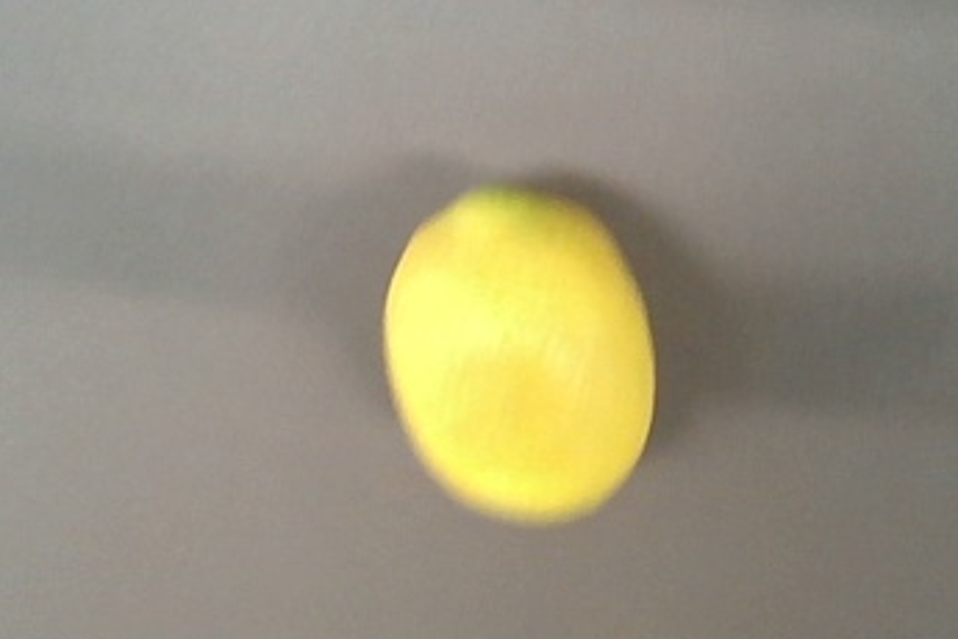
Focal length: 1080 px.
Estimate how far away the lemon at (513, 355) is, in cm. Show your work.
Actual span ~ 6.6 cm
Edge pixels: (384, 355), (656, 355)
Span in the image = 656 - 384 = 272 px
Depth = focal length * actual span / span in the image = 1080 * 6.6 / 272 = 26.2 cm
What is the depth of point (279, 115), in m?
0.28
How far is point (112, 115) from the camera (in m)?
0.29
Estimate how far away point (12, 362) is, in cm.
32.1
